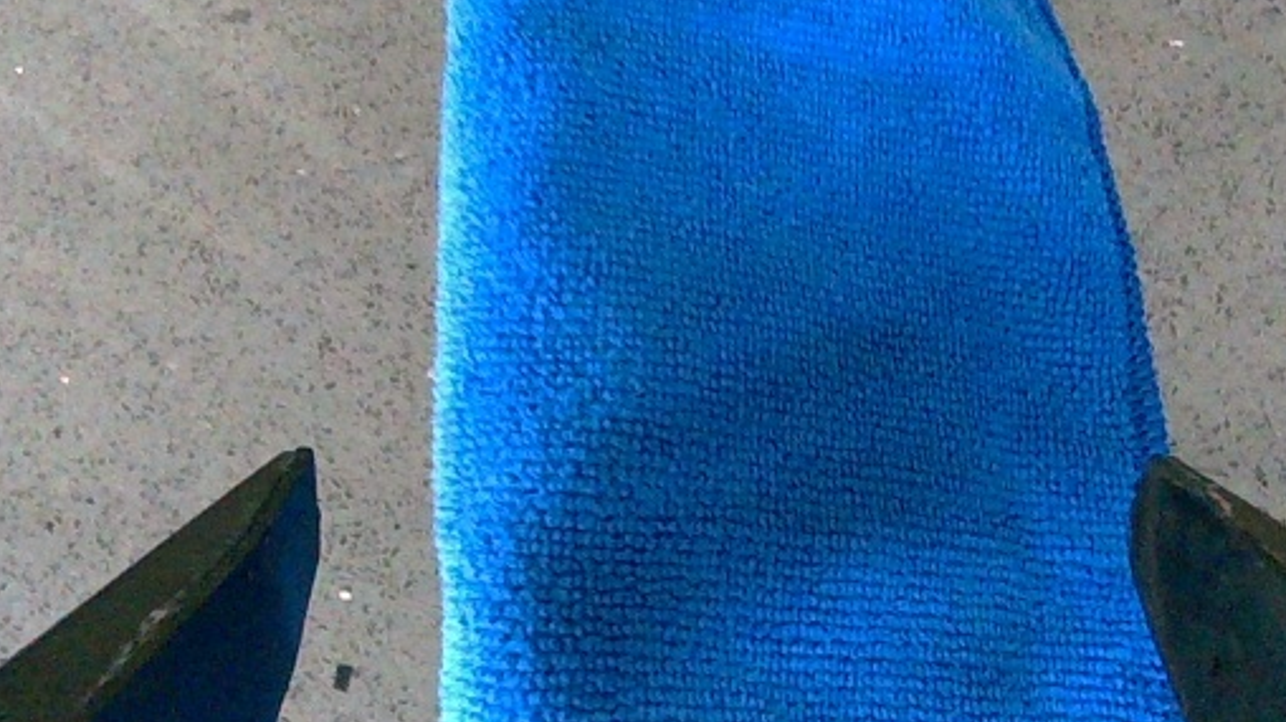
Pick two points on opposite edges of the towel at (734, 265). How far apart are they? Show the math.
Real span ≈ 11.0 cm
Opposite edges: (441, 270), (1132, 260)
Span in the image = √((1132 - 441)² + (270 - 260)²) = 691 px
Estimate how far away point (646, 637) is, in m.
0.12
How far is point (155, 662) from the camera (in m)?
0.07
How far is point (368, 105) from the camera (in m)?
0.36
